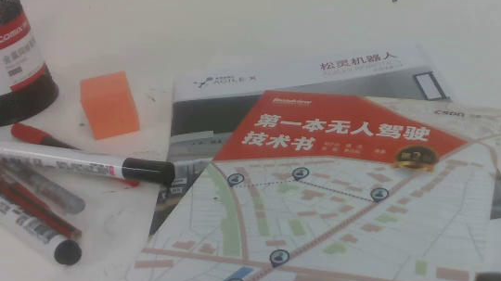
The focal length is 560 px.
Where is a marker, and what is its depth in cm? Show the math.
Pixel: (52, 245)
Endpoints: (28, 243), (42, 221)
Apparent size = √((42 - 28)² + (243 - 221)²) = 26 px
Real size ≈ 1.6 cm
Distance = focal length · real size / apparent size = 560 · 1.6 / 26 = 34.5 cm
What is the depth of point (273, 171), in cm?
35.5
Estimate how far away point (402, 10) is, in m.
0.569
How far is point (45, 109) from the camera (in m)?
0.495
